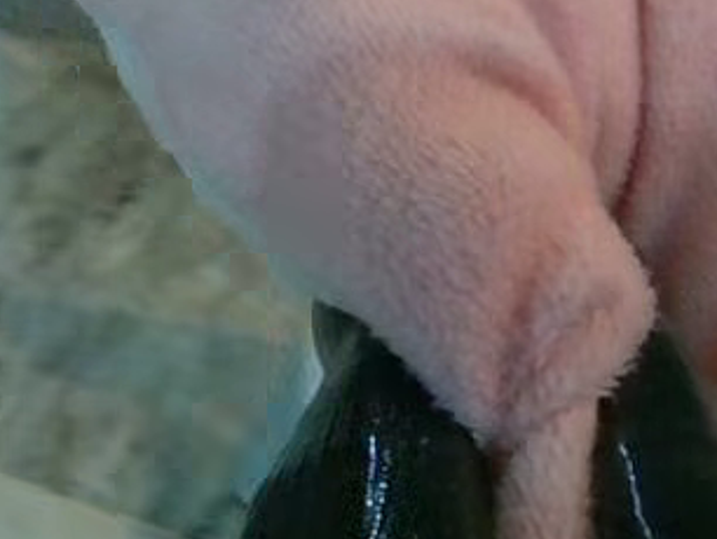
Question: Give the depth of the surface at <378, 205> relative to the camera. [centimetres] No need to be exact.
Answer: 7 cm

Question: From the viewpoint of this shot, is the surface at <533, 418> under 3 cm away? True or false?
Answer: False

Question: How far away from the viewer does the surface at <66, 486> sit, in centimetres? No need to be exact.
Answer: 105 cm

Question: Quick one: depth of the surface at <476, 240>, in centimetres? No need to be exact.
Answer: 6 cm

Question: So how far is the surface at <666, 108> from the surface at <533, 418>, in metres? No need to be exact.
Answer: 0.05 m

